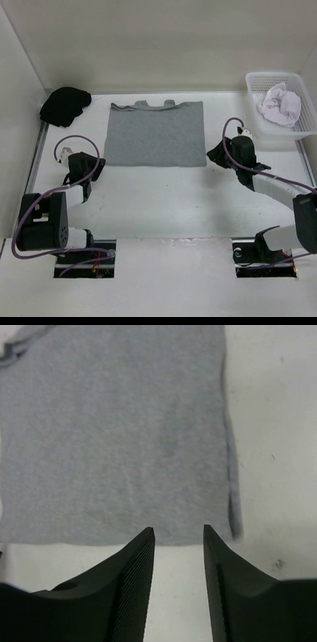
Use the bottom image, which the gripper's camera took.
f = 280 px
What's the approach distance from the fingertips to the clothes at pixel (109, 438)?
0.166 metres
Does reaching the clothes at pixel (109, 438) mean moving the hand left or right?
Left
